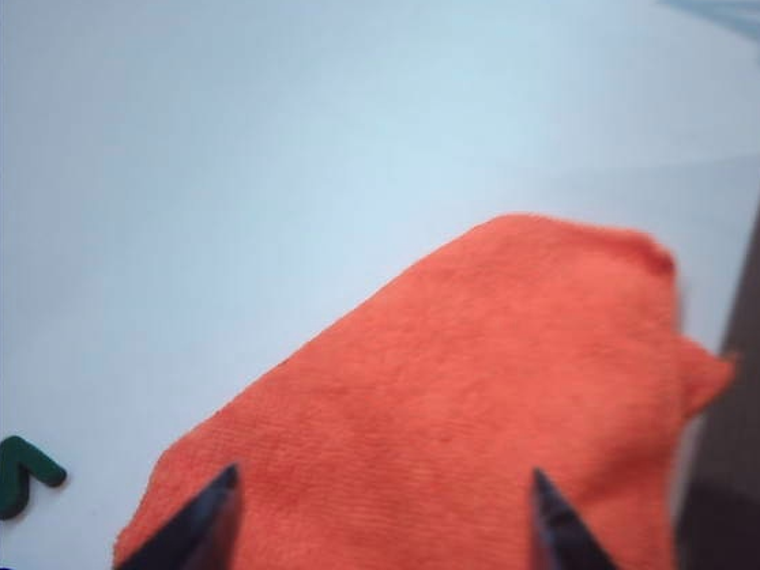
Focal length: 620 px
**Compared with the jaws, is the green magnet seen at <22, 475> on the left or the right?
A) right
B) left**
B

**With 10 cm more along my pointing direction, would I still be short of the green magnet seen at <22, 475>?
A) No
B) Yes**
A

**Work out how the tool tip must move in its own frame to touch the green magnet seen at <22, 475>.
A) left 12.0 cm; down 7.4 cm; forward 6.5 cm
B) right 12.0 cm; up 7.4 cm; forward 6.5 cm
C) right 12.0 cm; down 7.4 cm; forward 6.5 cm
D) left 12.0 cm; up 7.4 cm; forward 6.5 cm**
A

